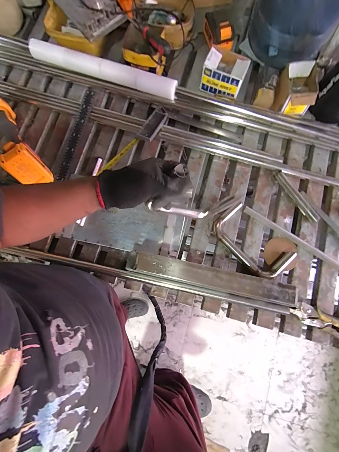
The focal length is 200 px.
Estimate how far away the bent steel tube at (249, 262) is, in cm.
58.1
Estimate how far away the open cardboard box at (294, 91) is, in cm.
61.8
